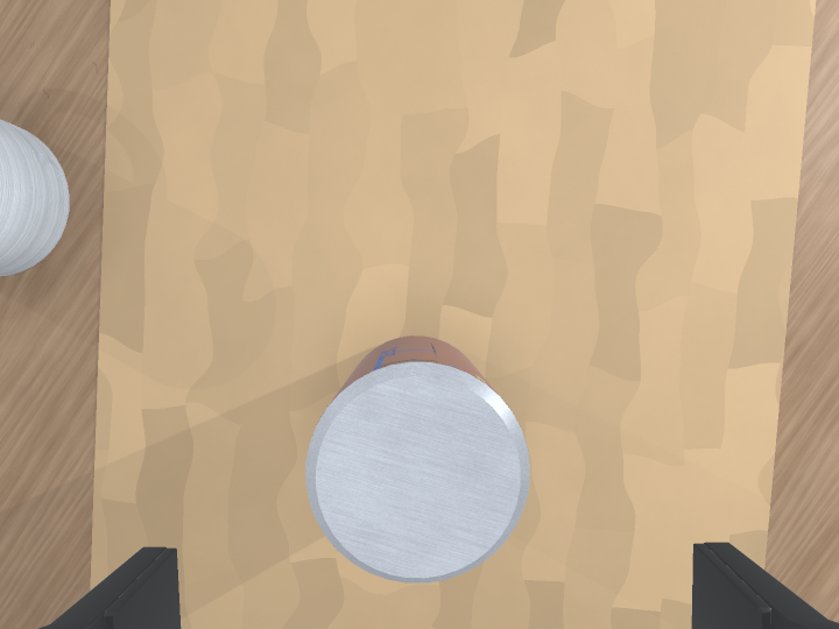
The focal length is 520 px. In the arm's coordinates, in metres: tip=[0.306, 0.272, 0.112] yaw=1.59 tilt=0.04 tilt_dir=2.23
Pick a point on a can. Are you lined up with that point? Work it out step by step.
Can: pixel (417, 464)
Spot straight below the gripper: (426, 492)
Error right in the image ≈ -0.002 m
Error up in the image ≈ 0.009 m
Image right, in the arm's axes = (cos(yaw), sin(yaw)) = (cos(1.59), sin(1.59)) = (-0.019, 1.000)
Image up, in the arm's axes = (-sin(yaw), cos(yaw)) = (-1.000, -0.019)
Move = error right × image right + error up × image up = -0.002 × (-0.019, 1.000) + 0.009 × (-1.000, -0.019) = (-0.009, -0.002) m
New position = tip + move = (0.306, 0.272) + (-0.009, -0.002) = (0.297, 0.270) m
Length of the move = √((-0.009)² + (-0.002)²) = 0.009 m
Lined up (within 0.02 m)? 0.009 < 0.02, so yes
